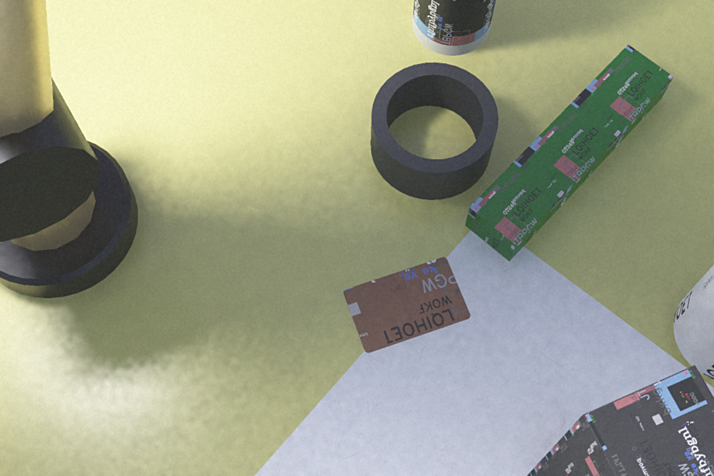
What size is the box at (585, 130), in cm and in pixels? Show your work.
Physical size ≈ 20.5 cm
Edges: (483, 240), (651, 61)
Apparent size = √((651 - 483)² + (240 - 61)²) = 245 px
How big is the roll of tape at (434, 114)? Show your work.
Physical size ≈ 10.9 cm
Edges: (434, 62), (434, 199)
Apparent size = 199 - 62 = 137 px
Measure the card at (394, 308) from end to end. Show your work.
Physical size ≈ 8.6 cm
Edges: (354, 322), (458, 286)
Apparent size = √((458 - 354)² + (322 - 286)²) = 110 px
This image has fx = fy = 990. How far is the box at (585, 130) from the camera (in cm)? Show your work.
Distance = focal length · physical size / apparent size = 990 · 20.5 / 245 = 82.8 cm
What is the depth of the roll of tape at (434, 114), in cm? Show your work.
Distance = focal length · physical size / apparent size = 990 · 10.9 / 137 = 78.8 cm
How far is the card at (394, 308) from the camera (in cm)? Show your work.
Distance = focal length · physical size / apparent size = 990 · 8.6 / 110 = 77.4 cm
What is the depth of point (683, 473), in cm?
52.0
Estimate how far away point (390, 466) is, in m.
0.711
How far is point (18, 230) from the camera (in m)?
0.662
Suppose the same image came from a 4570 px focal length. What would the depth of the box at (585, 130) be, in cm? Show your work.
Distance = focal length · physical size / apparent size = 4570 · 20.5 / 245 = 382.4 cm
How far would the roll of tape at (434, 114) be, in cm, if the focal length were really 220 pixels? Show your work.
Distance = focal length · physical size / apparent size = 220 · 10.9 / 137 = 17.5 cm
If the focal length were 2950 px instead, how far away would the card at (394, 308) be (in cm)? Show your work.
Distance = focal length · physical size / apparent size = 2950 · 8.6 / 110 = 230.6 cm
